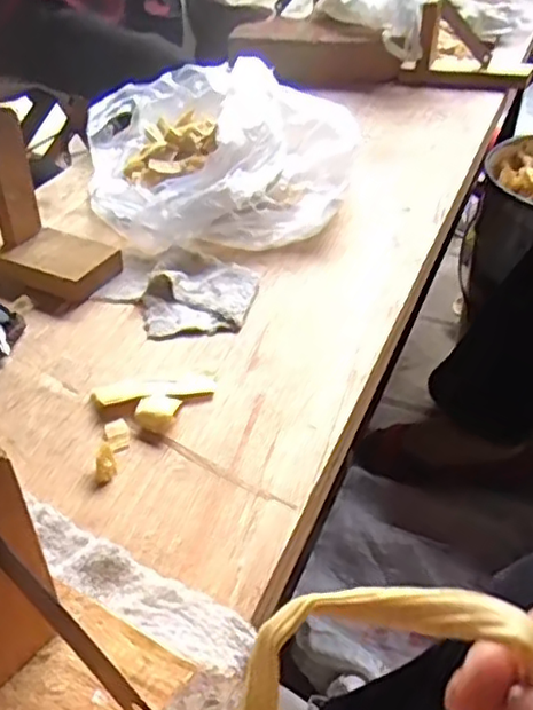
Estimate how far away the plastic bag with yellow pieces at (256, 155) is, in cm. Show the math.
Edge pixels: (89, 151), (357, 151)
Physical size ≈ 26.1 cm
Apparent size = 357 - 89 = 268 px
Focal length ≈ 740 px
Depth = focal length × physical size / apparent size = 740 × 26.1 / 268 = 72.1 cm
